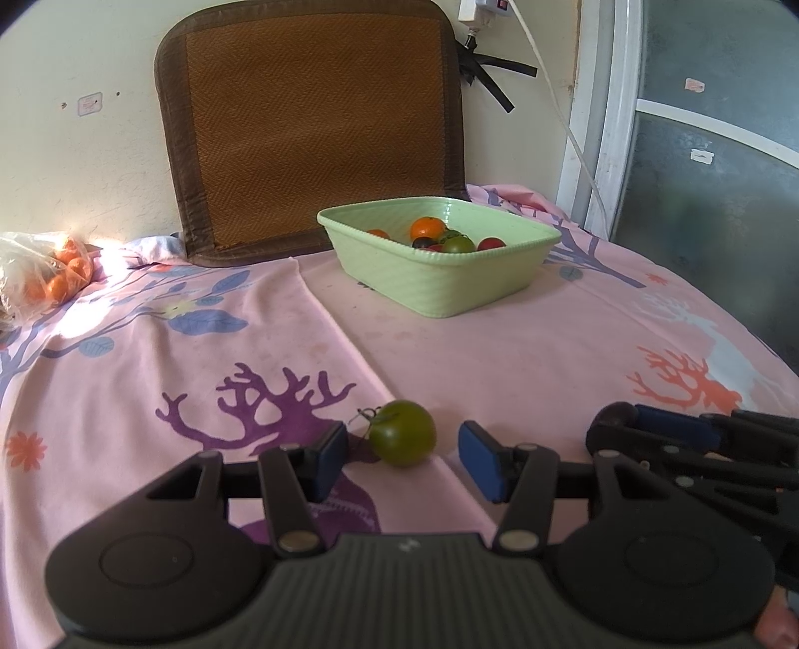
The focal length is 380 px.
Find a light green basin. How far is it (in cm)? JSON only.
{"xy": [440, 277], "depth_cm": 22.7}
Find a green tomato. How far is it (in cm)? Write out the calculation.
Location: (402, 433)
Edge pixels: (391, 401), (411, 467)
Span in the image = sqrt((411 - 391)**2 + (467 - 401)**2) = 69 px
True span ~ 2.8 cm
Depth = focal length * true span / span in the image = 380 * 2.8 / 69 = 15.4 cm
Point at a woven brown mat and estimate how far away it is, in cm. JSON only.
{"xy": [310, 115], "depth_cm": 35.6}
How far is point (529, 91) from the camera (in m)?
0.47
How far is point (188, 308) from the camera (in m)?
0.25
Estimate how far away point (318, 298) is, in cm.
26.9
